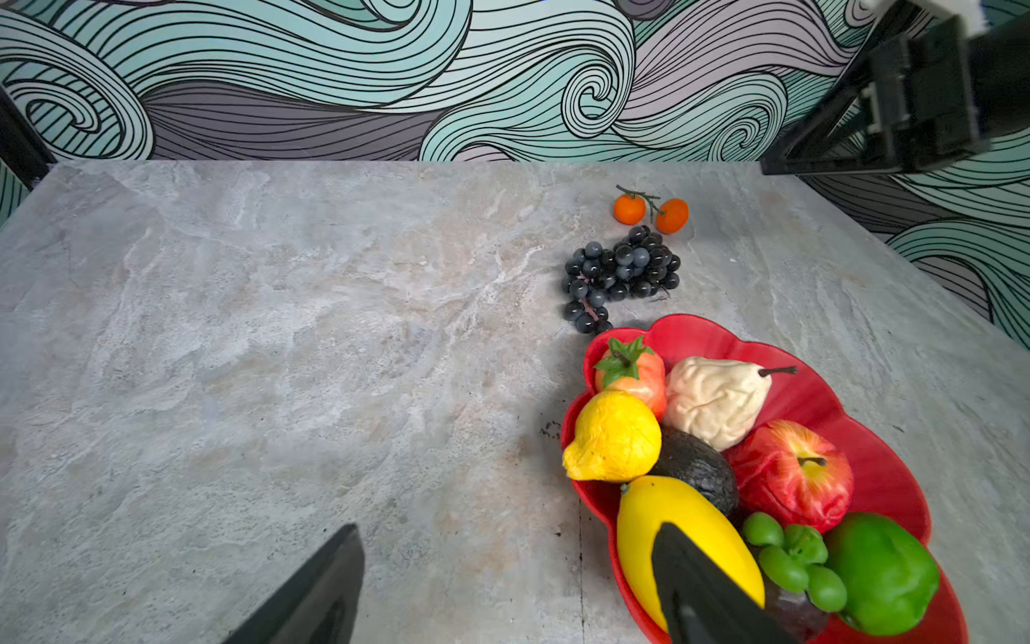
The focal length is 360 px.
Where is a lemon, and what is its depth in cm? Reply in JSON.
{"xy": [613, 450], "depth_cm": 21.5}
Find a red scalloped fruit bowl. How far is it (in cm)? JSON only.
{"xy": [802, 401], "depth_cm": 30.8}
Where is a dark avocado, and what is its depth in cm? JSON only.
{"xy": [688, 459], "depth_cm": 23.8}
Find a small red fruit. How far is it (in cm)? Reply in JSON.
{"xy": [795, 479], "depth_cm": 23.1}
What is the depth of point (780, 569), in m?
0.199
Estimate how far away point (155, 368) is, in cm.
28.8
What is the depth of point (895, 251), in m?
0.617
